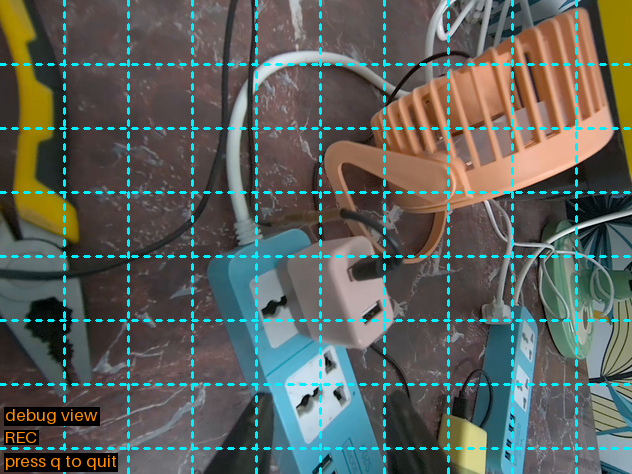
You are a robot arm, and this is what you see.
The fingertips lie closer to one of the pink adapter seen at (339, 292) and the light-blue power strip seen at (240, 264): the pink adapter.
